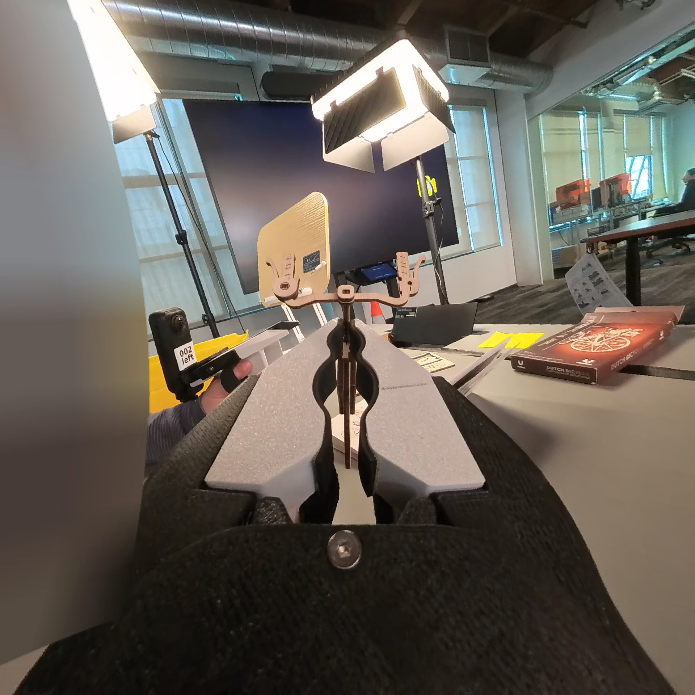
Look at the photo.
Which one's further back, the point at 586,306 or the point at 353,443? Use a full sentence. -> Comparing the point at 353,443 and the point at 586,306, the more distant object is the point at 586,306.
Which one's further back, the point at 315,440 or the point at 588,247? Use a full sentence. -> Comparing the point at 588,247 and the point at 315,440, the more distant object is the point at 588,247.
Which one's further back, the point at 318,370 or the point at 550,416? Use a full sentence. -> Comparing the point at 550,416 and the point at 318,370, the more distant object is the point at 550,416.
what depth is the point at 468,502 at
In cm, please. Use a full sentence. -> The point at 468,502 has a depth from the camera of 6.1 cm.
how far is the point at 318,370 from the point at 588,247 in real life
In cm, please. Use a full sentence. -> The distance of the point at 588,247 from the point at 318,370 is about 249.2 cm.
What's the spatial distance between the point at 468,502 and the point at 586,306 in cm? Use a full sentence. -> The point at 468,502 and the point at 586,306 are 255.3 cm apart.
